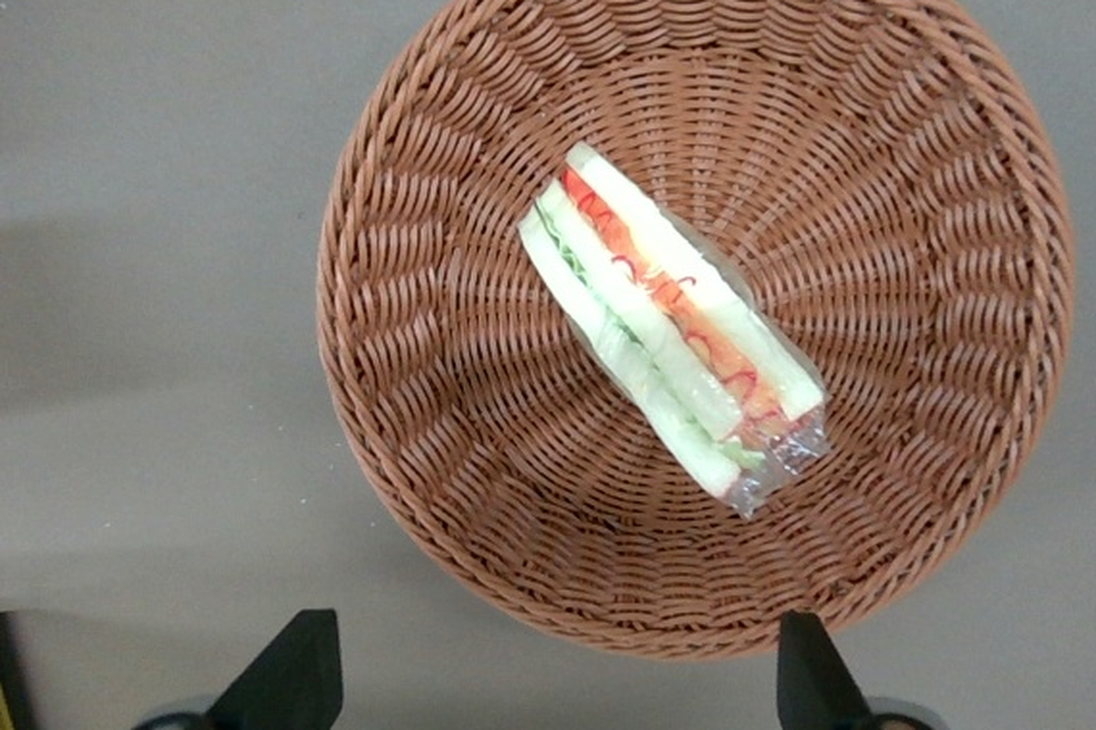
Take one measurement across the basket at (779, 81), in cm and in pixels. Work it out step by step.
Actual span ≈ 28.6 cm
Edges: (320, 286), (1071, 286)
Span in pixels = 1071 - 320 = 751 px
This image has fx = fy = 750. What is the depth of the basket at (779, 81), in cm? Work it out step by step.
Distance from the camera = focal length * actual span / span in pixels = 750 * 28.6 / 751 = 28.6 cm
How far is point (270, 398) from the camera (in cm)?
35.9
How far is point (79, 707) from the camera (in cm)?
40.2
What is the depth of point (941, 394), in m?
0.321
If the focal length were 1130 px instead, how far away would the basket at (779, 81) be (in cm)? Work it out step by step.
Distance from the camera = focal length * actual span / span in pixels = 1130 * 28.6 / 751 = 43.0 cm
